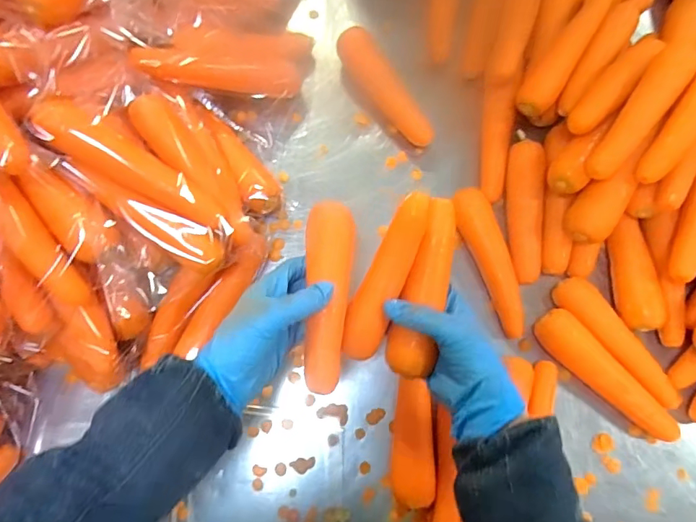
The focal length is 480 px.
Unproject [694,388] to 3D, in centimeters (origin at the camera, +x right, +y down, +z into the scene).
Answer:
(37.5, 13.9, 51.7)

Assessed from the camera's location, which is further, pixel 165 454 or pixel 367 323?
pixel 367 323

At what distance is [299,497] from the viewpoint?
50.0 centimetres

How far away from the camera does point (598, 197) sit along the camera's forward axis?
1.653 ft

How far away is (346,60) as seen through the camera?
23.92 inches

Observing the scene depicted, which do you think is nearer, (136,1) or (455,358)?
(455,358)

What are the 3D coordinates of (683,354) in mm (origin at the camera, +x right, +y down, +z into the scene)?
(372, 104, 529)

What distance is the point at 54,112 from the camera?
42.7cm

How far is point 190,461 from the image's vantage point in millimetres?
340

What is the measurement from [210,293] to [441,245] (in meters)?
0.253

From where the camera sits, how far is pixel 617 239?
0.547 m

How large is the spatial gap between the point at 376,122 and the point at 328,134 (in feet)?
0.210

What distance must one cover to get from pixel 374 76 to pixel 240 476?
0.492 m

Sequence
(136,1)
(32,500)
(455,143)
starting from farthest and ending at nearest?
(455,143), (136,1), (32,500)

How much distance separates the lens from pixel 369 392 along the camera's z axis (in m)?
0.525

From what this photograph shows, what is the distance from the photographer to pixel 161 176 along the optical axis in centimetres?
44.6

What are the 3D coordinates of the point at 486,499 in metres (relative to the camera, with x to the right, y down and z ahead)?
(0.104, 0.179, 0.358)

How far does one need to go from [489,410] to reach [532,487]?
0.198 feet

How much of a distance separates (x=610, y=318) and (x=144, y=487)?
1.570 feet

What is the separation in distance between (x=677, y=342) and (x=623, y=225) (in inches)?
5.56

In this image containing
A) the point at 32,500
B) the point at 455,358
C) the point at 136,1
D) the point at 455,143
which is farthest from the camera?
the point at 455,143

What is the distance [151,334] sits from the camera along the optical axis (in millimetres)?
514

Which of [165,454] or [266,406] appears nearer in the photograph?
[165,454]
